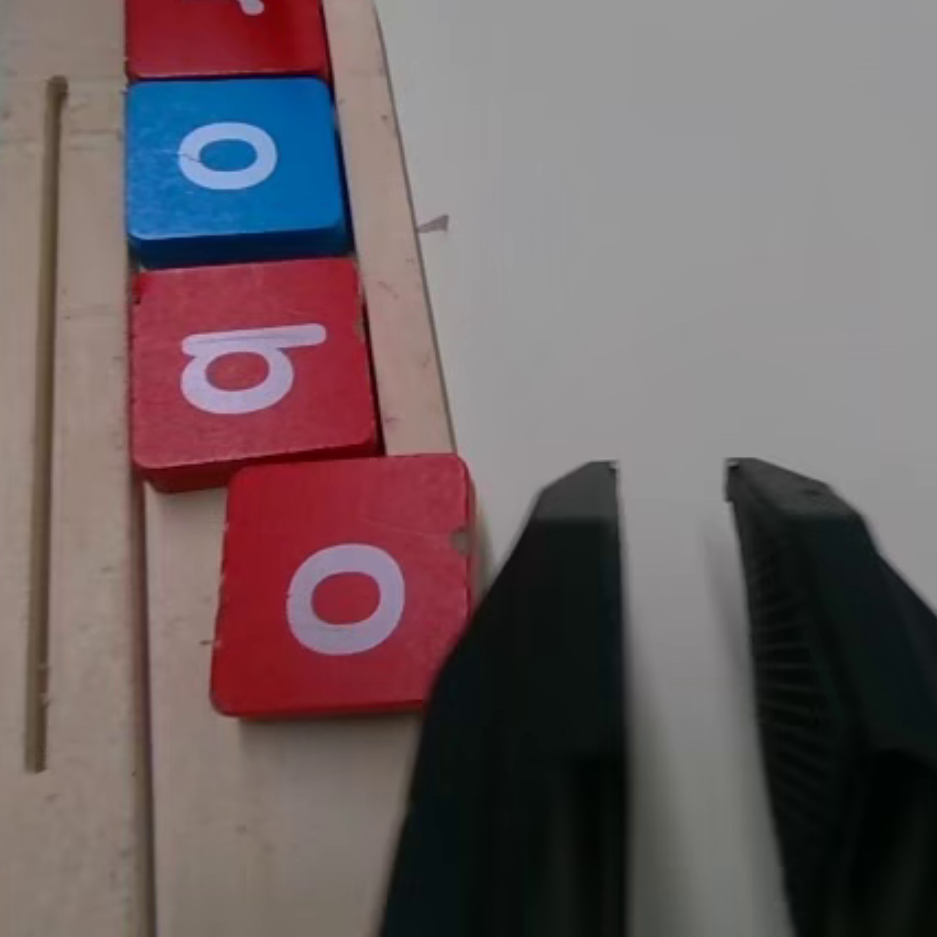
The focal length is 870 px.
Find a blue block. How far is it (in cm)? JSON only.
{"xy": [229, 157], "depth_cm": 13.7}
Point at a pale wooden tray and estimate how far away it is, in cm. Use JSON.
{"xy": [117, 810], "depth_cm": 10.3}
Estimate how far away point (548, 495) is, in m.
0.09
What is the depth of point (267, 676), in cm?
10.3
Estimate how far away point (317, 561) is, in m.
0.11
